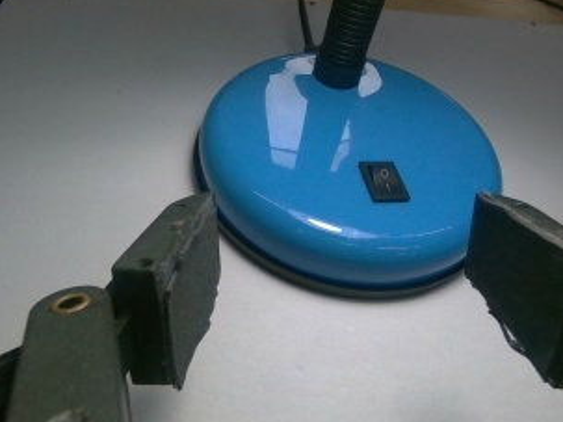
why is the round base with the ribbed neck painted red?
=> It's blue, not red.
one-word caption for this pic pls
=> Lamp
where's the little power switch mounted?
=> It's on top of the round base, in front of the flexible neck.
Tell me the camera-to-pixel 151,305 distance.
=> 6.9 cm
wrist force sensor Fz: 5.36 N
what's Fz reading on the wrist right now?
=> The wrist Fz reading is 5.36 N.
